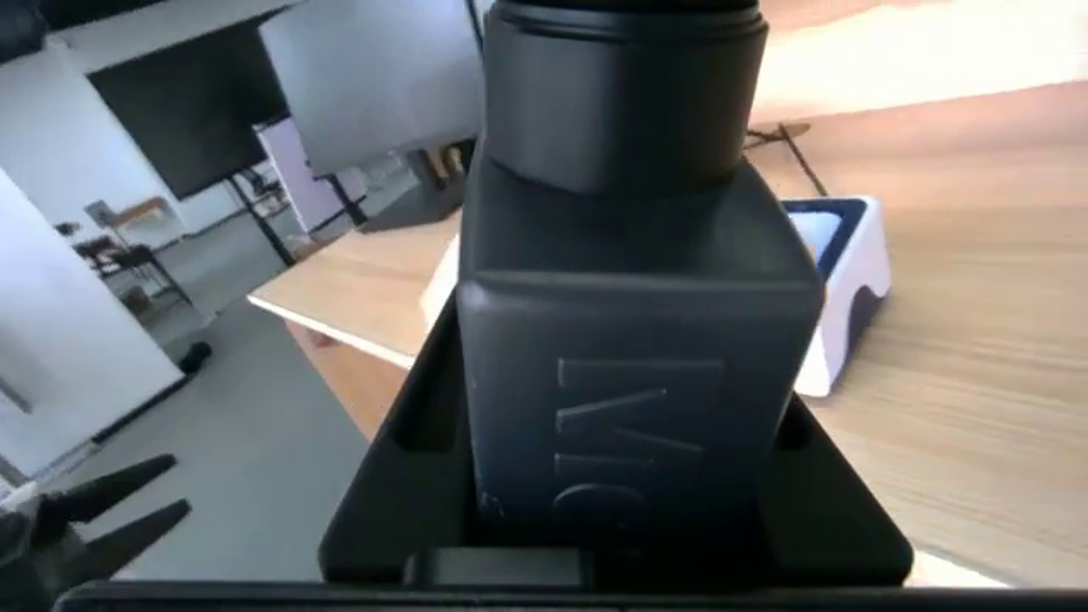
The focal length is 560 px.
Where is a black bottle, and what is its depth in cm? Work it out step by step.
Position in the image: (640, 289)
Edge pixels: (461, 272), (816, 272)
Span in the image = 816 - 461 = 355 px
Actual span ~ 3.6 cm
Depth = focal length * actual span / span in the image = 560 * 3.6 / 355 = 5.7 cm
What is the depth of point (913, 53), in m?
0.56
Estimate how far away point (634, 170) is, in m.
0.06
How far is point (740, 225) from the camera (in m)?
0.06
